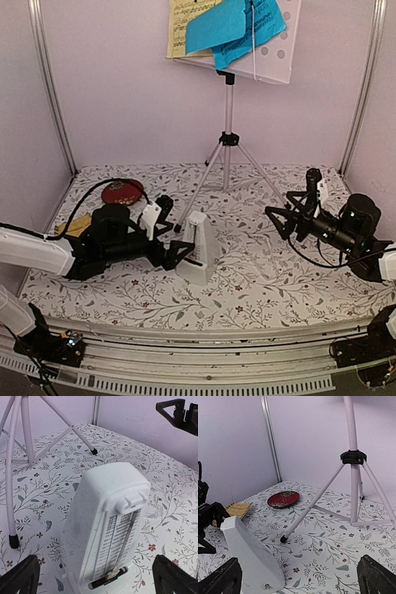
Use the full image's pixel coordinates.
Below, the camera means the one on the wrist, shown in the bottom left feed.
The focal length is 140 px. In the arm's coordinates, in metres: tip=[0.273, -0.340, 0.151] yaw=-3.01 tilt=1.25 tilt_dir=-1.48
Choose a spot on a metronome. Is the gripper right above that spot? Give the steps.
Metronome: pixel (107, 524)
Where the gripper would land: (91, 575)
Gap right in the image ≈ 0.003 m
Gap up in the image ≈ 0.016 m
Image right, in the arm's axes = (cos(yaw), sin(yaw)) = (cos(-3.01), sin(-3.01)) = (-0.991, -0.131)
Image up, in the arm's axes = (-sin(yaw), cos(yaw)) = (0.131, -0.991)
Move = gap right × image right + gap up × image up = 0.003 × (-0.991, -0.131) + 0.016 × (0.131, -0.991) = (-0.001, -0.016) m
Target = tip + move = (0.273, -0.340) + (-0.001, -0.016) = (0.272, -0.356) m
Distance to move = √((-0.001)² + (-0.016)²) = 0.016 m
Lined up (within 0.02 m)? 0.016 < 0.02, so yes
